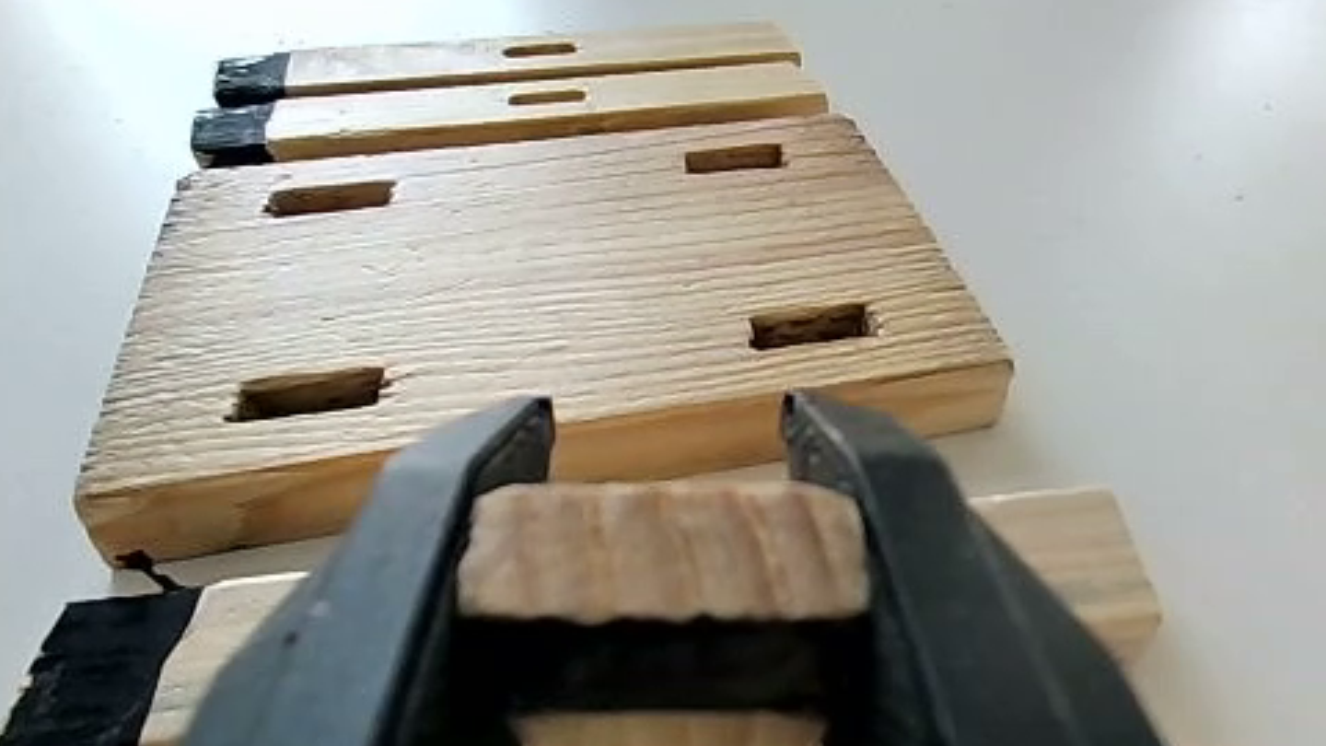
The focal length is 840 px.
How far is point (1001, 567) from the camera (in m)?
0.06
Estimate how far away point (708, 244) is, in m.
0.23
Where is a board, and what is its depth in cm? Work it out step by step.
Pixel: (664, 277)
Endpoints: (115, 377), (933, 243)
Size in the image = sqrt((933 - 115)^2 + (377 - 243)^2) = 829 px
True size ≈ 20.6 cm
Depth = focal length * true size / size in the image = 840 * 20.6 / 829 = 20.9 cm
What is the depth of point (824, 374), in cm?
19.8
